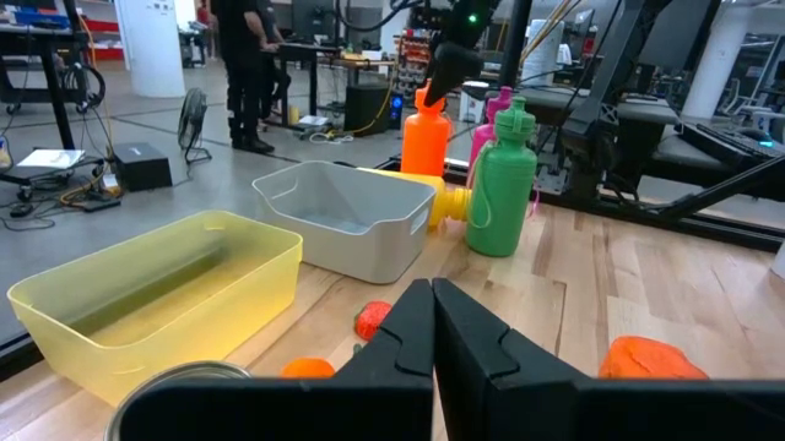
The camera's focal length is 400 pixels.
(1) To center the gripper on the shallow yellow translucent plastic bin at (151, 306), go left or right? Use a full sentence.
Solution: To reach the shallow yellow translucent plastic bin at (151, 306), the hand has to go left.
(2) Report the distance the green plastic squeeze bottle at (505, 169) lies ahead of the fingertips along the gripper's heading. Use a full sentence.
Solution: Ignoring sideways offset, the green plastic squeeze bottle at (505, 169) is ahead of the fingertips along the tool axis by 366 millimetres.
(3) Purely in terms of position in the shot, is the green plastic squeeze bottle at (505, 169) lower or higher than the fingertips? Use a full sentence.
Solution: The green plastic squeeze bottle at (505, 169) is higher in the shot.
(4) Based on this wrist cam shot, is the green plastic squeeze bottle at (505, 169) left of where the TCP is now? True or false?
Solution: false
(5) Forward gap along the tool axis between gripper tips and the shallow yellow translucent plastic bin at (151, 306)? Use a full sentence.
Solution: Counting only the direction the gripper points, the shallow yellow translucent plastic bin at (151, 306) is ahead of the jaw tips by 215 millimetres.
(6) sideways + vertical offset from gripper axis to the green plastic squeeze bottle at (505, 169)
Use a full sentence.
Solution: The alignment correction needed for the green plastic squeeze bottle at (505, 169) in the tool frame is 118 millimetres right and 44 millimetres down.
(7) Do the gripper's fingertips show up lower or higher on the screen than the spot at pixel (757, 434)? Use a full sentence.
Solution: The gripper's fingertips are higher in the photo.
